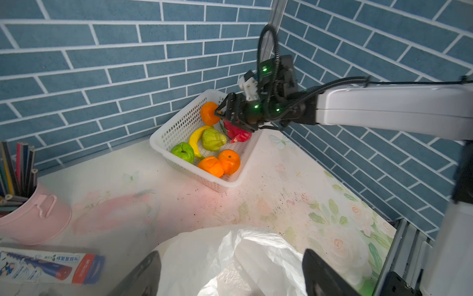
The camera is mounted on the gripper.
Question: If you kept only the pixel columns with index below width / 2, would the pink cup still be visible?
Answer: yes

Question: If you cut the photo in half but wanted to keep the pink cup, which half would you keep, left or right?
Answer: left

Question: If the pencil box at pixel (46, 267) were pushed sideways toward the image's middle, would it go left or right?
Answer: right

